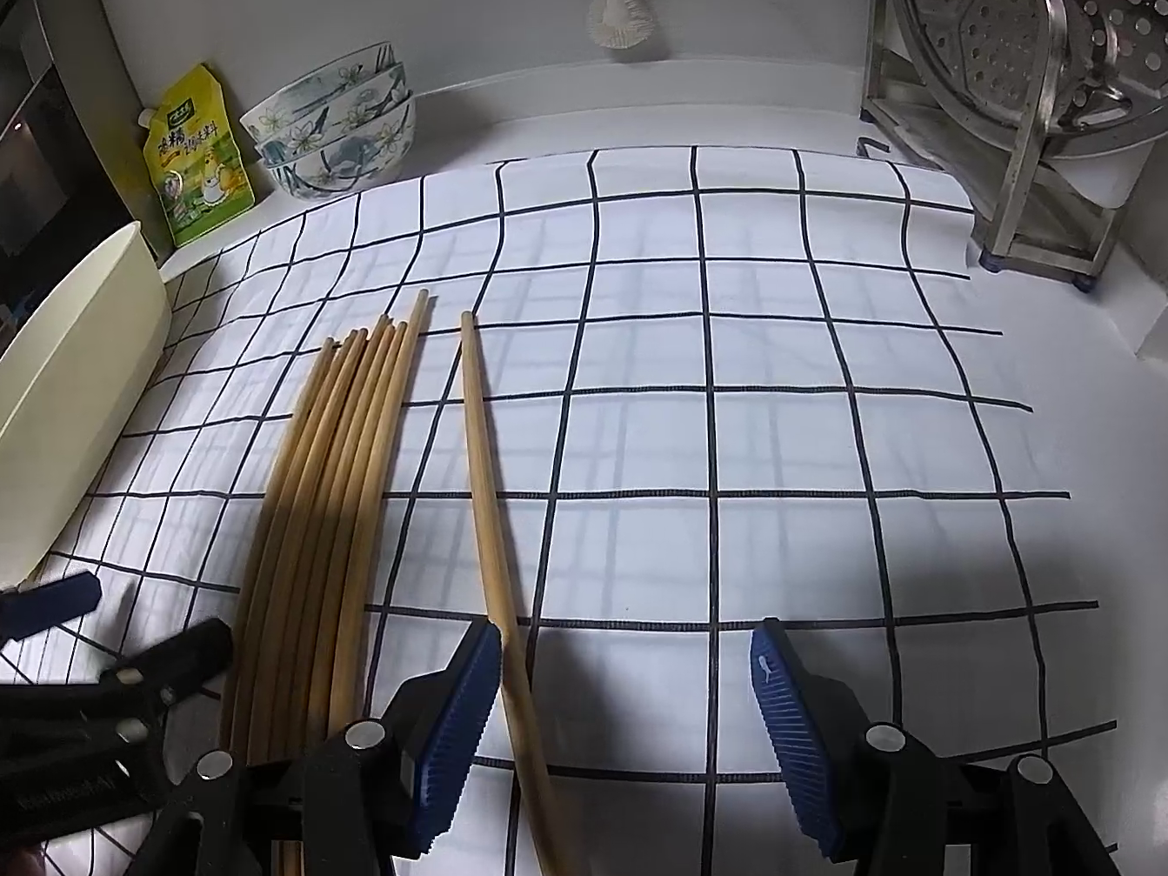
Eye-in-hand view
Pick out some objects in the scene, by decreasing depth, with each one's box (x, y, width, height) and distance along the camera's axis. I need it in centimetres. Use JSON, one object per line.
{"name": "patterned ceramic bowl", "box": [270, 96, 146, 104], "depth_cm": 26.3}
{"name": "patterned ceramic bowl", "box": [257, 63, 154, 103], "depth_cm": 22.9}
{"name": "wooden chopstick", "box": [219, 338, 120, 421], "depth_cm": 17.8}
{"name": "wooden chopstick", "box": [327, 290, 101, 444], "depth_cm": 13.4}

